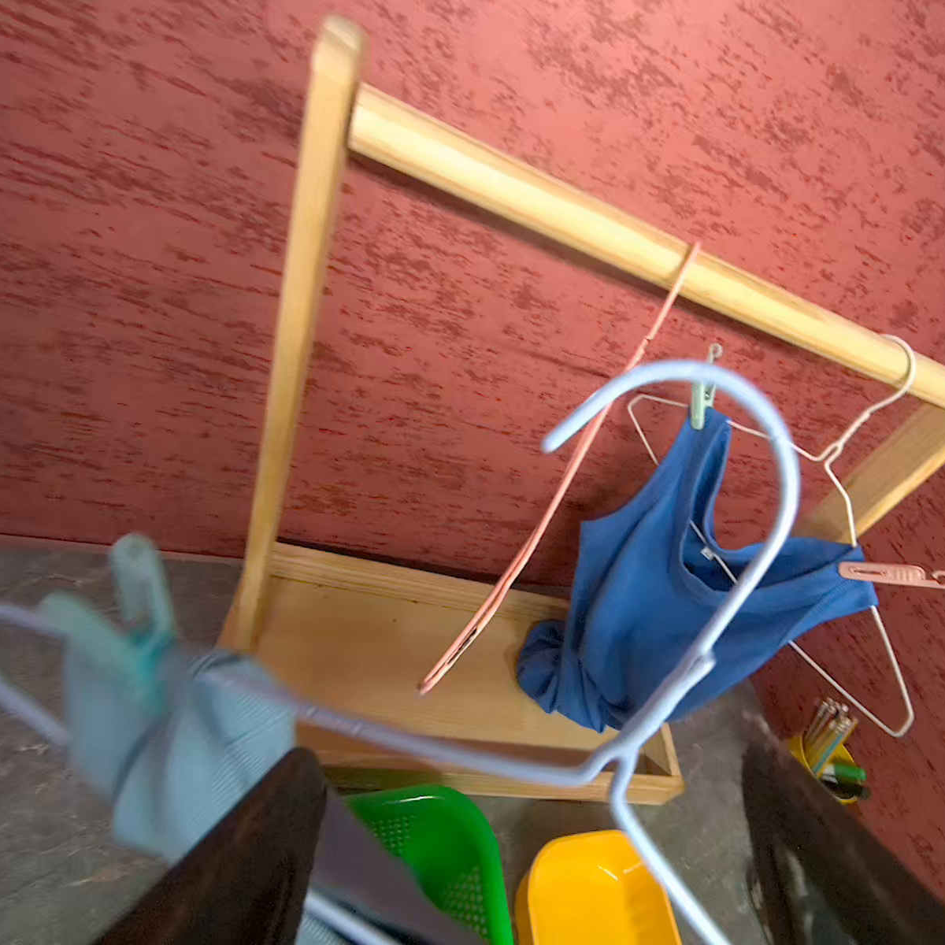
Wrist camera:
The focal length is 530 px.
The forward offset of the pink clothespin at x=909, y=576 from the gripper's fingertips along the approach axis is 278 mm.
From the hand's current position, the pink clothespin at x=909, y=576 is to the right.
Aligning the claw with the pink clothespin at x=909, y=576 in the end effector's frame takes 299 mm to the right and 174 mm down.
